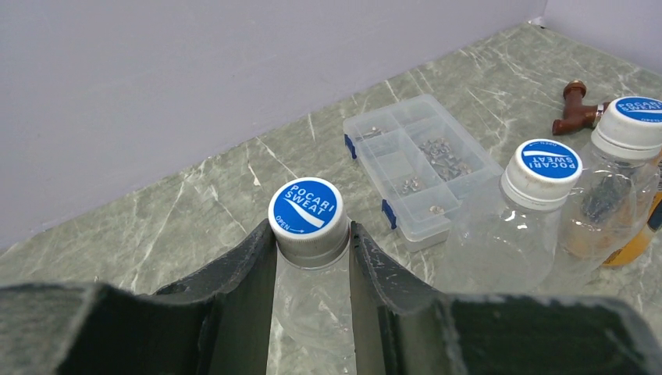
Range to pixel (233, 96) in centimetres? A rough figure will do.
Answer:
47 cm
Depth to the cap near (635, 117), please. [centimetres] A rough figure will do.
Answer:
17 cm
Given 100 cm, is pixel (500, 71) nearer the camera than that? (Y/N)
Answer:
Y
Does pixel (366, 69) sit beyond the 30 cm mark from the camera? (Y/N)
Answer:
Y
